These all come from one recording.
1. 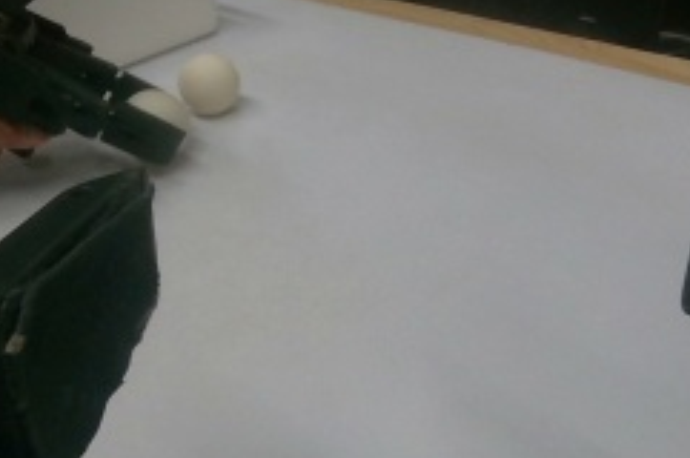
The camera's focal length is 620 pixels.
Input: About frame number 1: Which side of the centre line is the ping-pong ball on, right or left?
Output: left
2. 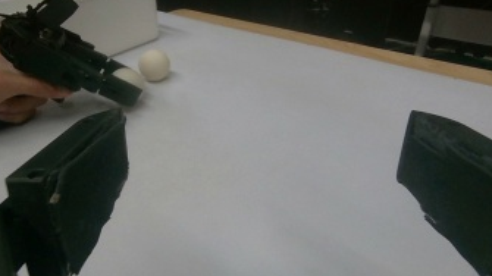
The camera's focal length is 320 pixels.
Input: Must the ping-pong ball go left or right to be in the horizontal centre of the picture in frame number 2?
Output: right
